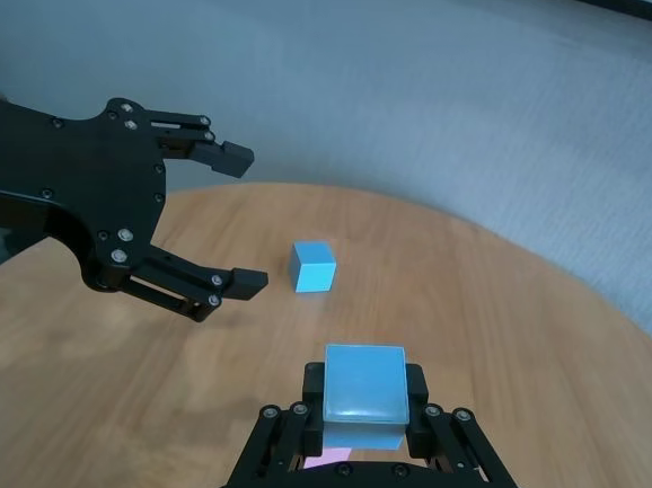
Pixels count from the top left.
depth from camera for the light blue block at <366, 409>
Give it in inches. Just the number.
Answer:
5.6
